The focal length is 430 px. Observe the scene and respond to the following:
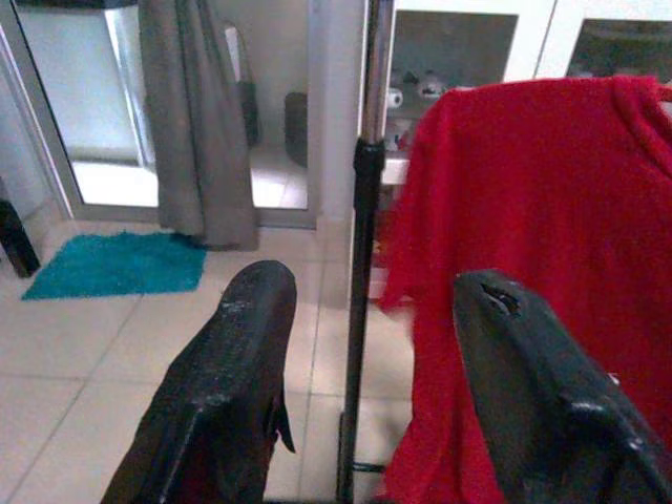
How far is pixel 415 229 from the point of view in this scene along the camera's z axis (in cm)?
38.4

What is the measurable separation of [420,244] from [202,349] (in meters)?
0.33

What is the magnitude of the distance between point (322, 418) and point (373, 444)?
125 millimetres

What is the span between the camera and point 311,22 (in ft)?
3.73

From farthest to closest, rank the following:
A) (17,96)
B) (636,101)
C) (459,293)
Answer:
(17,96) > (636,101) > (459,293)

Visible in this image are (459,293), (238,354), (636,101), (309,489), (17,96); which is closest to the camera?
(238,354)

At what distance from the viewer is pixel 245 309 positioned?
7.5cm

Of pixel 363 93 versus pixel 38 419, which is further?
pixel 38 419

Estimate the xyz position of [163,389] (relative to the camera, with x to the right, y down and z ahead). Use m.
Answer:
(-0.026, 0.020, 0.062)

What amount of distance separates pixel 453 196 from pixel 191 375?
331mm

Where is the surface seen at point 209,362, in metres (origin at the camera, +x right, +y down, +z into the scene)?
(-0.019, 0.016, 0.064)

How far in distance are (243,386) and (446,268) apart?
34.1 cm

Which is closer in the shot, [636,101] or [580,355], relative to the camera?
[580,355]

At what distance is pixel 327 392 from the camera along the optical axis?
3.289ft

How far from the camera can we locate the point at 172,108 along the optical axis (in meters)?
1.11

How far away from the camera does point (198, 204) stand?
1.28 metres

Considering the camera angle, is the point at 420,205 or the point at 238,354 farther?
the point at 420,205

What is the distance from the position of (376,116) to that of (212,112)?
879mm

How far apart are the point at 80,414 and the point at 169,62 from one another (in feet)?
2.82

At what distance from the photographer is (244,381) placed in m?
0.06

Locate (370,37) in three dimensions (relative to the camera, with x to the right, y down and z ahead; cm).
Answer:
(2.7, -17.2, 33.6)

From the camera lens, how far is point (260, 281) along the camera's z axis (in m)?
0.09

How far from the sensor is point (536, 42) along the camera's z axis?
804mm
